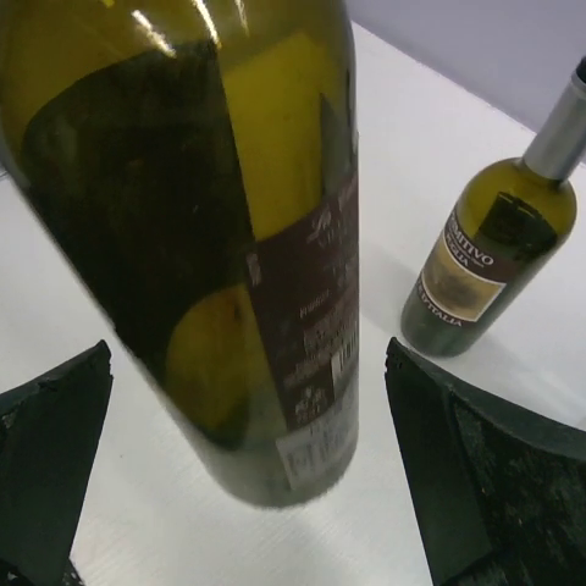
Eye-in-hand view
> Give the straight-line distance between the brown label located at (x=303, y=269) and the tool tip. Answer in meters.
The brown label located at (x=303, y=269) is 0.065 meters away.
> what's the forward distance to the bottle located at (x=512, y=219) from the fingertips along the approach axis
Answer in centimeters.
Around 15.1 centimeters forward.
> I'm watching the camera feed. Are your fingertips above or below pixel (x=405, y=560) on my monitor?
The fingertips appear above pixel (x=405, y=560) in the picture.
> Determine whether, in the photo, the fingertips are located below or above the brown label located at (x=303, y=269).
In the photo, the fingertips are below the brown label located at (x=303, y=269).
